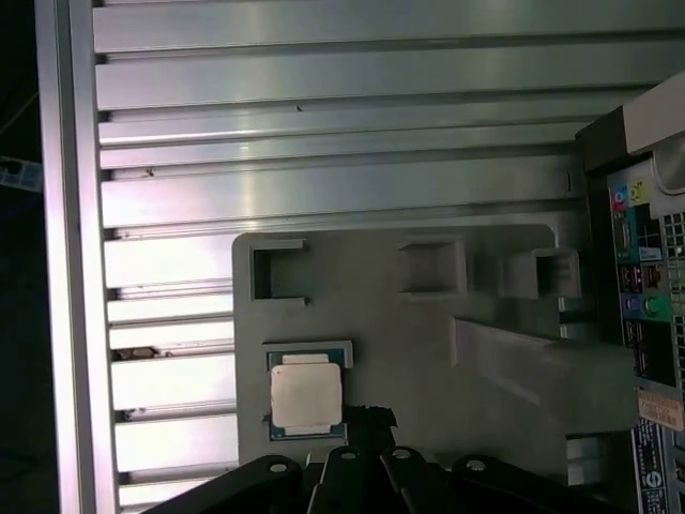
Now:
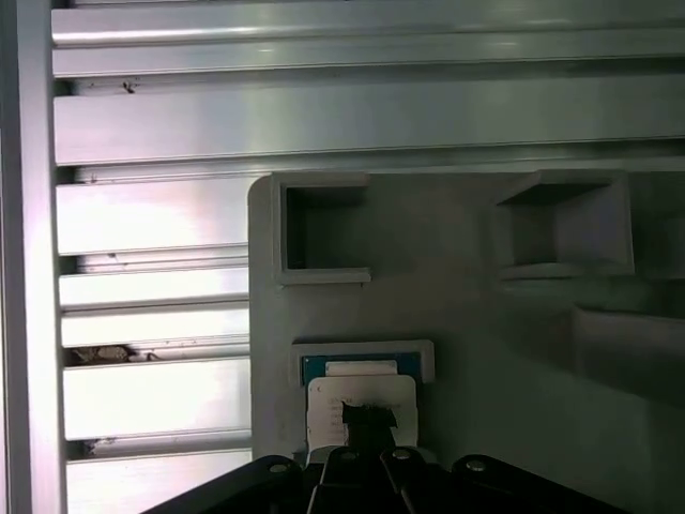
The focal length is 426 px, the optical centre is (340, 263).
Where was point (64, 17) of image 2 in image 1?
[107, 128]
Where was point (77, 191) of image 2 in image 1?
[118, 245]
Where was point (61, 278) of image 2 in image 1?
[108, 303]
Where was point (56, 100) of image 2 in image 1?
[102, 184]
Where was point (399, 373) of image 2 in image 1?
[330, 361]
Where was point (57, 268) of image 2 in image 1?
[105, 297]
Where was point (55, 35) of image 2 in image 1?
[101, 140]
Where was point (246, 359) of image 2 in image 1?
[232, 354]
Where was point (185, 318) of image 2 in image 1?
[191, 328]
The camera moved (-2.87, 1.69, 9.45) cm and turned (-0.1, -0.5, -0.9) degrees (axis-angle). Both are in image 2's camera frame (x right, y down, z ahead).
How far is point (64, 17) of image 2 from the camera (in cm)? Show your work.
Same point in image 1: (107, 128)
Lens distortion: small
Without the rotation = (107, 128) rotated by (0.1, 0.5, 0.9) degrees = (114, 124)
Parallax in y = 124 - 17 = 107 px
Pixels from centre = 124 - 263 = -139 px
Depth = (focal length * move down - pixels from centre * move ahead) / parallax = (426 * 1.69 - (-139) * 9.45) / 107 = (719.94 - (-1313.55)) / 107 = 2033.49 / 107 = 19.0 cm
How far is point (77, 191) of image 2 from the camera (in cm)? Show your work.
Same point in image 1: (118, 245)
Lens distortion: small
Without the rotation = (118, 245) rotated by (0.1, 0.5, 0.9) degrees = (123, 241)
Parallax in y = 241 - 191 = 50 px
Pixels from centre = 241 - 263 = -22 px
Depth = (focal length * move down - pixels from centre * move ahead) / parallax = (426 * 1.69 - (-22) * 9.45) / 50 = (719.94 - (-207.9)) / 50 = 927.84 / 50 = 18.6 cm
